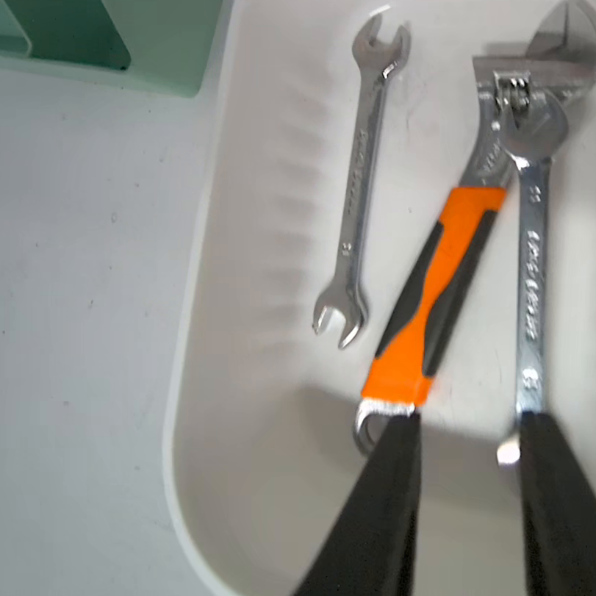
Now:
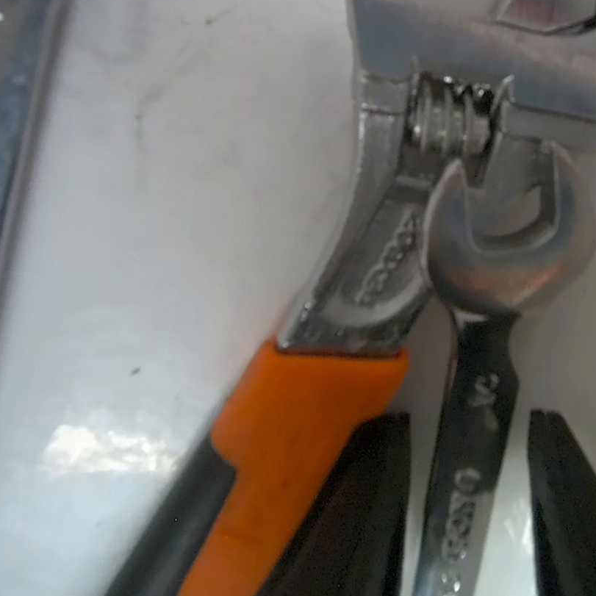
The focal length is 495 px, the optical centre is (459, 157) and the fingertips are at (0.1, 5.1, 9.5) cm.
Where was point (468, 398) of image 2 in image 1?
[528, 197]
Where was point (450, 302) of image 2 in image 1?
[514, 161]
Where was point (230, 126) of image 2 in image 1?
[434, 117]
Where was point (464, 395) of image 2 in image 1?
[526, 196]
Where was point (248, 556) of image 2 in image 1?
[448, 260]
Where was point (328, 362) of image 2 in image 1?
[473, 189]
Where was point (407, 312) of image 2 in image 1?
[502, 169]
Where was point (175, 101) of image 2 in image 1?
[417, 113]
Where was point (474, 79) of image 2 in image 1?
[518, 77]
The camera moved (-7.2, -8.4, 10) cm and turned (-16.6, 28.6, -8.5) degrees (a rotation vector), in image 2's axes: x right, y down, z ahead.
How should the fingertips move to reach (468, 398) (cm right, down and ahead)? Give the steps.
In image 1: (528, 197)
Lens distortion: small
With the camera's turn undone = (528, 197) rotated by (16.6, -28.6, 8.5) degrees = (274, 38)
Parallax in y = 38 − 398 = -360 px
Pixels from centre = 38 − 157 = -119 px
Depth = (focal length × move down − pixels from centre × move ahead) / parallax = (495 × (-8.4) − (-119) × 10) / (-360) = (-4158 − (-1190)) / (-360) = -2968 / (-360) = 8.2 cm
Right of the camera ≈ 0.1 cm
Down from the camera ≈ 3.7 cm
From the fingertips = (right, down, depth) − fingertips = (0.1, 3.7, 8.2) − (0.1, 5.1, 9.5) = (0.0, -1.4, -1.3) cm
Between the fingers? maybe
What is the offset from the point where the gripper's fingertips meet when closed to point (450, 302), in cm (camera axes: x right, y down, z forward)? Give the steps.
In image 1: (514, 161)
Lens distortion: small
With the camera's turn undone = (514, 161) rotated by (16.6, -28.6, 8.5) degrees = (263, -5)
Parallax in y = -5 − 302 = -307 px
Pixels from centre = -5 − 157 = -162 px
Depth = (focal length × move down − pixels from centre × move ahead) / parallax = (495 × (-8.4) − (-162) × 10) / (-307) = (-4158 − (-1620)) / (-307) = -2538 / (-307) = 8.3 cm
Right of the camera = (x − centre x) × depth / focal length = (450 − 459) × 8.3 / 495 = -0.2 cm
Down from the camera = (y − centre y) × depth / focal length = (302 − 157) × 8.3 / 495 = 2.4 cm
From the fingertips = (right, down, depth) − fingertips = (-0.2, 2.4, 8.3) − (0.1, 5.1, 9.5) = (-0.3, -2.7, -1.2) cm
Between the fingers? no
